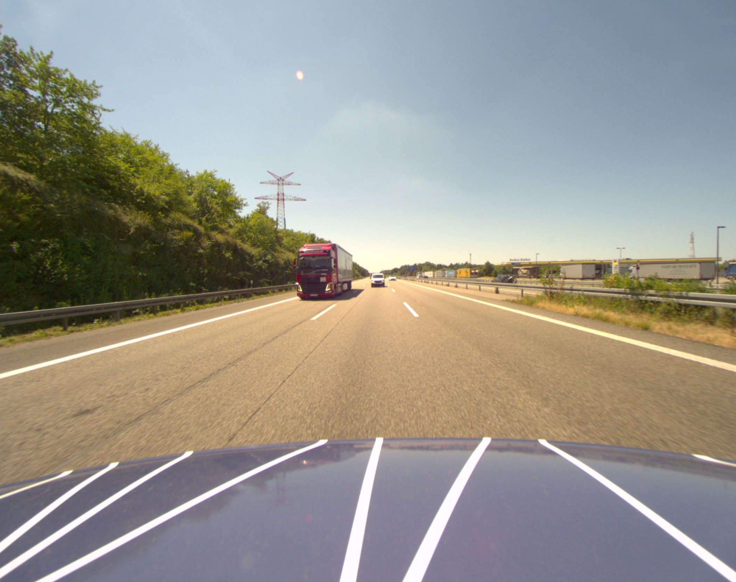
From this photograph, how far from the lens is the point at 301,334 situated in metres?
9.27

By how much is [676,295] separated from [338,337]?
365 inches

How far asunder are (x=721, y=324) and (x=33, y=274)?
2076 centimetres

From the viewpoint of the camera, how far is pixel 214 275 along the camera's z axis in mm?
24569

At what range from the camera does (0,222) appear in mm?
11264

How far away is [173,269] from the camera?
19.8 m

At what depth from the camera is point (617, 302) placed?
33.0 feet

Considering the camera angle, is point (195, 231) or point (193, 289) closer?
point (193, 289)

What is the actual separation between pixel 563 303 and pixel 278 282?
97.0 feet

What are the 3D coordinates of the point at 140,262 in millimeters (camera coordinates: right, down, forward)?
(-12213, -1546, 17517)

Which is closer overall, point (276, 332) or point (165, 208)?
point (276, 332)

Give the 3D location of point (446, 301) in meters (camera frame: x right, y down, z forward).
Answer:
(4.53, 0.59, 18.06)

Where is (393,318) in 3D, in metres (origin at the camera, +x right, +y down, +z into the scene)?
(0.96, 1.01, 11.81)

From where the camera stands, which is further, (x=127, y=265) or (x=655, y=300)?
(x=127, y=265)

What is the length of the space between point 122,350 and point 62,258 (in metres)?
8.12

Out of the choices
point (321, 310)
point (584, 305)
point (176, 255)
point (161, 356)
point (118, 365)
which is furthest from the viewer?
point (176, 255)

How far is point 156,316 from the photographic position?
14758 millimetres

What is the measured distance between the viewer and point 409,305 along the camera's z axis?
16297 millimetres

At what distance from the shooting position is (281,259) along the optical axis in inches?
1656

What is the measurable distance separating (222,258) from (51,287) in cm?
1368

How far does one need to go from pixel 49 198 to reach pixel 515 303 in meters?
20.6

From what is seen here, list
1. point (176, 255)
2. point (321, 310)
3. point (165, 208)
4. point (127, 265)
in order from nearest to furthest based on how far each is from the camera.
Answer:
point (321, 310) → point (127, 265) → point (176, 255) → point (165, 208)

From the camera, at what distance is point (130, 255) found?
55.9ft
